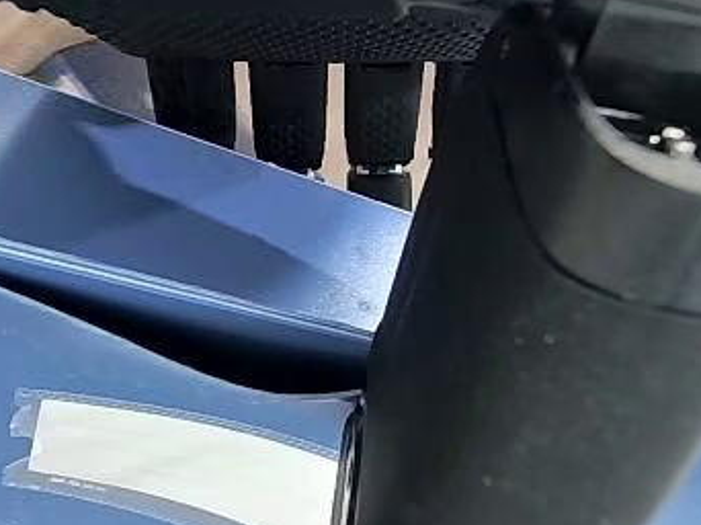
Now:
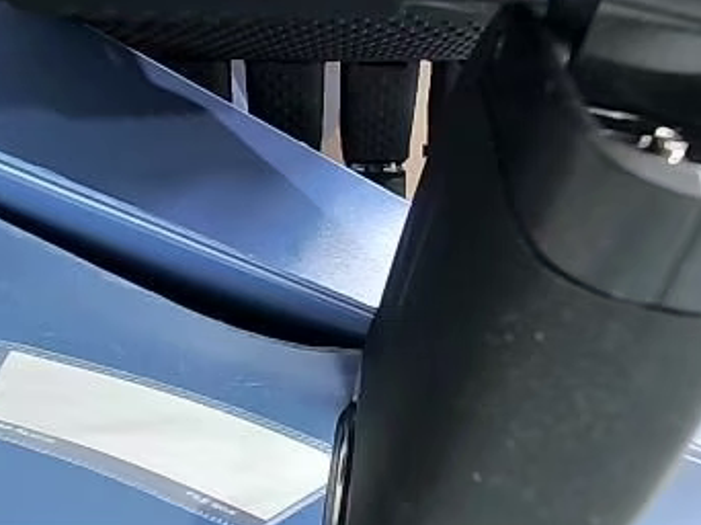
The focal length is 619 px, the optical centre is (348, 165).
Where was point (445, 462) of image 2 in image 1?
on the gripper
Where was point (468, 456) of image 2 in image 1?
on the gripper
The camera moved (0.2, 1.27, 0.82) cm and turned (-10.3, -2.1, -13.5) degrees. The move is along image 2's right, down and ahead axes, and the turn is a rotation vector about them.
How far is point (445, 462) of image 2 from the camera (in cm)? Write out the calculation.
Match in image 1: it moves with the camera, so can't triangulate
Depth by eye ≈ 7.0 cm
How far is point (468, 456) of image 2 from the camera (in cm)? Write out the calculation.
Match in image 1: it moves with the camera, so can't triangulate
Depth by eye ≈ 6.8 cm
